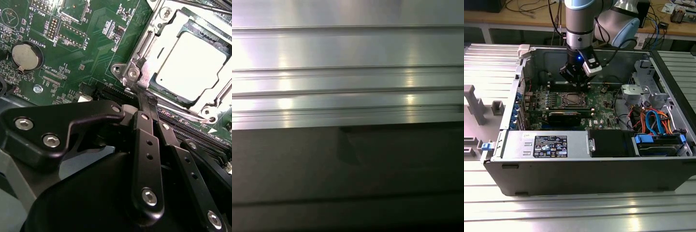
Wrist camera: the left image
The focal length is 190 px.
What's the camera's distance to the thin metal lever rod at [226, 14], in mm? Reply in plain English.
In camera coordinates, the thin metal lever rod at [226, 14] has a depth of 123 mm.
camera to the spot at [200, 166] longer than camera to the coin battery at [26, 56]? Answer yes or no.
No
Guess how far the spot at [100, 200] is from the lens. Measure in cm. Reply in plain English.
From the lens, the spot at [100, 200] is about 6.4 cm away.
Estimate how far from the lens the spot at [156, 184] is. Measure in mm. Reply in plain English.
The distance between the lens and the spot at [156, 184] is 69 mm.
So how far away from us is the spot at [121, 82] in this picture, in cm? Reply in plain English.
Along the camera's viewing axis, the spot at [121, 82] is 15.4 cm out.
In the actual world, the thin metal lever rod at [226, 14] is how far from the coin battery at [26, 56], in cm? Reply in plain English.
The thin metal lever rod at [226, 14] and the coin battery at [26, 56] sit about 14.6 cm from each other.
